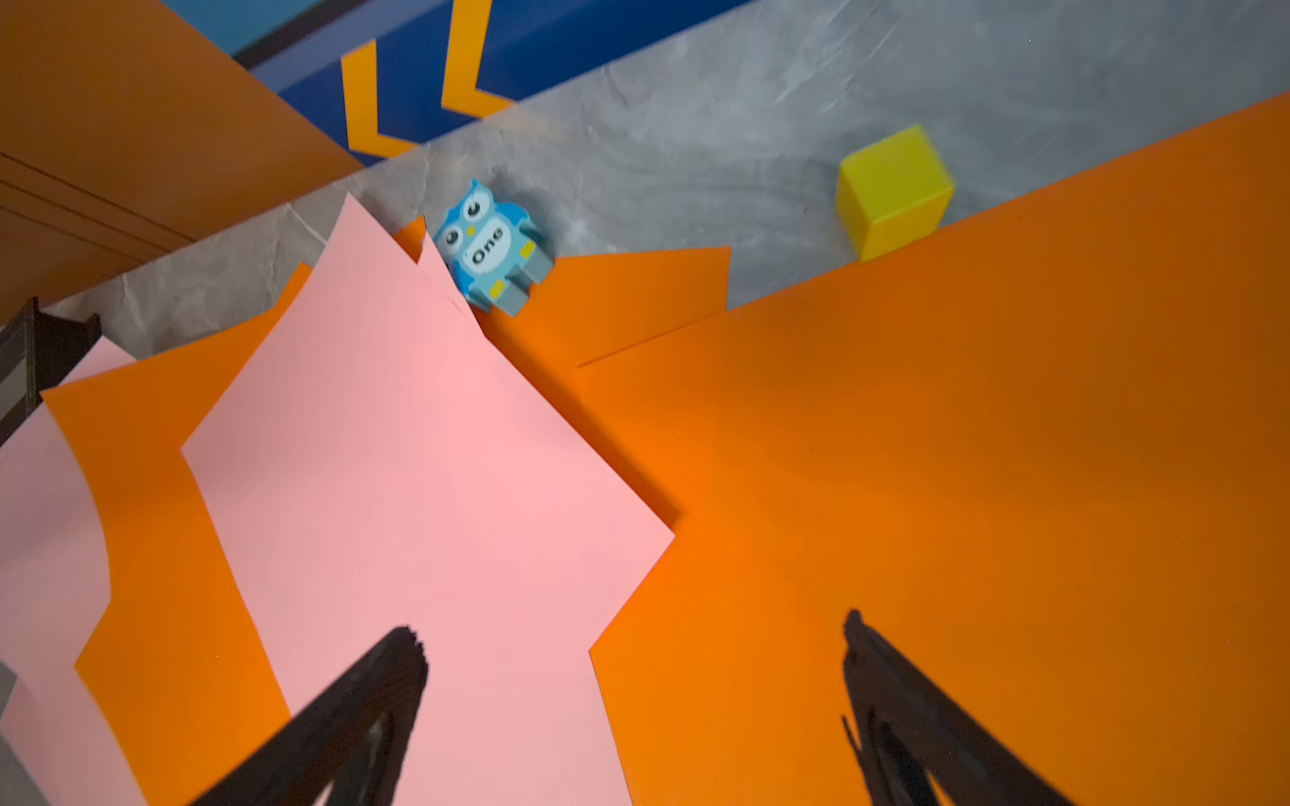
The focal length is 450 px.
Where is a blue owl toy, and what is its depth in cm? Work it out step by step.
Position in the image: (490, 236)
Edge pixels: (446, 219), (534, 283)
Span in pixels = sqrt((534 - 446)^2 + (283 - 219)^2) = 109 px
True span: about 6.5 cm
Depth = focal length * true span / span in pixels = 450 * 6.5 / 109 = 26.8 cm
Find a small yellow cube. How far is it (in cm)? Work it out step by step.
Position in the image: (893, 180)
Edge pixels: (871, 145), (916, 240)
Span in pixels = sqrt((916 - 871)^2 + (240 - 145)^2) = 105 px
True span: about 4.1 cm
Depth = focal length * true span / span in pixels = 450 * 4.1 / 105 = 17.6 cm
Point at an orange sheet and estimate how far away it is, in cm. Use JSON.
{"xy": [974, 440], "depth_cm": 17.0}
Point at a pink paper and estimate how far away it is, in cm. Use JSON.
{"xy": [410, 496], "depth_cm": 25.1}
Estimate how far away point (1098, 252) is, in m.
0.169
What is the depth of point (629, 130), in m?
0.256
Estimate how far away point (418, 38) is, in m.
0.268
